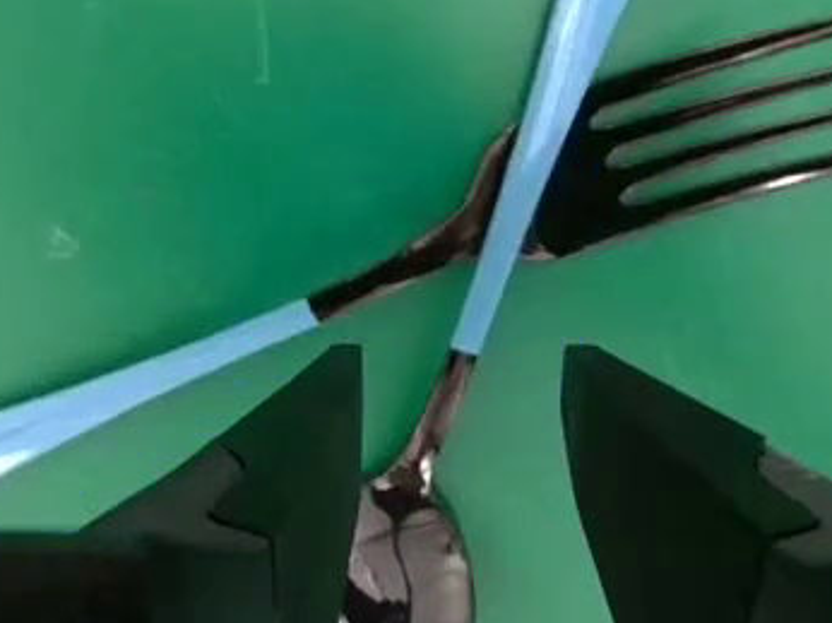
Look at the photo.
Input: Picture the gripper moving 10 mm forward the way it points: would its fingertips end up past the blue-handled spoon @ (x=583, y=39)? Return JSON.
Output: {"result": false}
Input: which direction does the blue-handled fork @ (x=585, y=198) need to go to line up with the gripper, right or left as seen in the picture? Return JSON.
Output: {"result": "left"}
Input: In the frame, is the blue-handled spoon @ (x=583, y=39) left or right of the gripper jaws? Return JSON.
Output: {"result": "right"}
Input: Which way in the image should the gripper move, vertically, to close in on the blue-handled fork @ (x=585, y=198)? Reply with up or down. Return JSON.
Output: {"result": "up"}
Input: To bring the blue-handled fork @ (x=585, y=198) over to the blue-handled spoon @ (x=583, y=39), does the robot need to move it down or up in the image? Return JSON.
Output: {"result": "up"}
